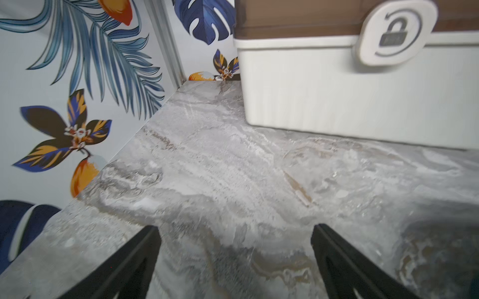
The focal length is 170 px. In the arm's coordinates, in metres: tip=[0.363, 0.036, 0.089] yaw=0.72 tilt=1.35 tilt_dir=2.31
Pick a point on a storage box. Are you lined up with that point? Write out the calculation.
Storage box: at (308, 88)
Going straight down, the gripper lands at: (243, 278)
Offset right in the picture: about 0.094 m
Offset up in the picture: about 0.165 m
Picture right, in the arm's axes = (cos(yaw), sin(yaw)) = (cos(0.72), sin(0.72)) = (0.752, 0.659)
Picture up, in the arm's axes = (-sin(yaw), cos(yaw)) = (-0.659, 0.752)
Move = offset right * picture right + offset up * picture up = 0.094 * (0.752, 0.659) + 0.165 * (-0.659, 0.752) = (-0.038, 0.186) m
Goal = tip + move = (0.363, 0.036) + (-0.038, 0.186) = (0.325, 0.222) m
Length of the move = sqrt((-0.038)^2 + 0.186^2) = 0.190 m
Lined up (within 0.02 m)? 0.190 >= 0.02, so no
